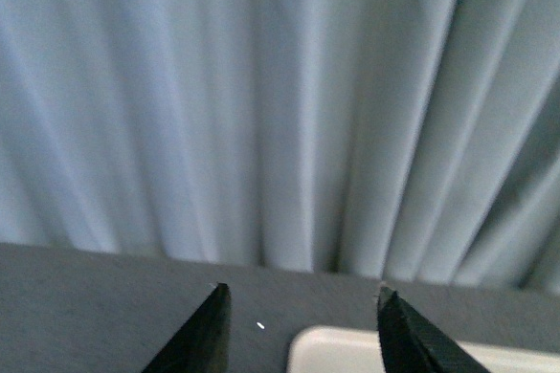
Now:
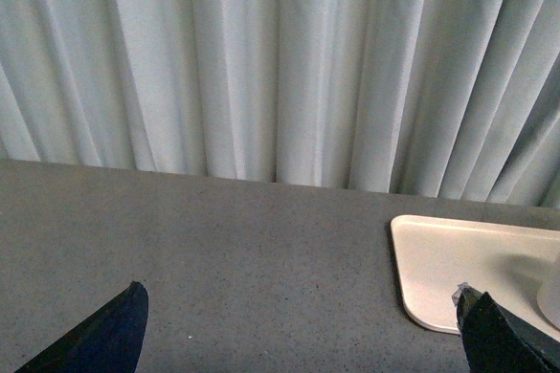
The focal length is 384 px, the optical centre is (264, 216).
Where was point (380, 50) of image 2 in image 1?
[270, 70]
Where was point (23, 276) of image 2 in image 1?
out of view
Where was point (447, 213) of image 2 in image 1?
hidden
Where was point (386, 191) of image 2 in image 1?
[310, 264]
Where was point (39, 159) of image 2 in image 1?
out of view
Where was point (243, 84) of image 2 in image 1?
[85, 120]
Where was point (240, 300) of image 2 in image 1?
out of view
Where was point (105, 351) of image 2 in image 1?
on the gripper
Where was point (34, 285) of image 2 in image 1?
out of view
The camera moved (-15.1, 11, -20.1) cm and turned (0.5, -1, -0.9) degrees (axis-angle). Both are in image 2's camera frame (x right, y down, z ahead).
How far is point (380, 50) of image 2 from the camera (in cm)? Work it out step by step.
Same point in image 1: (270, 70)
Lens distortion: small
Corrected for the turn = (270, 70) rotated by (-0.5, 1, 0.9) degrees = (279, 74)
Disparity in x = 279 - 380 = -101 px
Pixels from centre = 279 - 264 = 15 px
Depth = (focal length · move right - pixels from centre · move ahead) / disparity = (384 · (-15.1) - 15 · (-20.1)) / (-101) = (-5798.4 - (-301.5)) / (-101) = -5496.9 / (-101) = 54.4 cm
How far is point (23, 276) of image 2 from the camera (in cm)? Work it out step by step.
Same point in image 1: out of view, so can't triangulate
Depth by eye ≈ 46.2 cm
